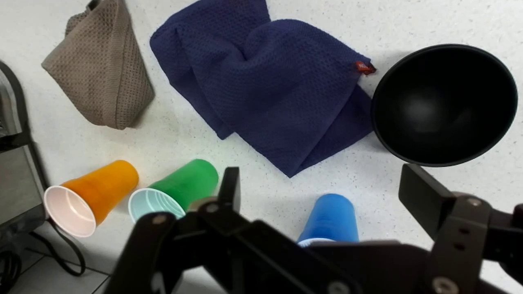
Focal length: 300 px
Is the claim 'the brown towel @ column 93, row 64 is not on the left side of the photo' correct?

No

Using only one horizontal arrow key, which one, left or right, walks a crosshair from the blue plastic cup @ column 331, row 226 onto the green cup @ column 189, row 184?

Left

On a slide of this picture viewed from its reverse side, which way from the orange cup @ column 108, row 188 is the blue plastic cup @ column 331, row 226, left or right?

Left

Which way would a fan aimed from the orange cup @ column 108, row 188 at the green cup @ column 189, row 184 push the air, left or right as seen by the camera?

Right

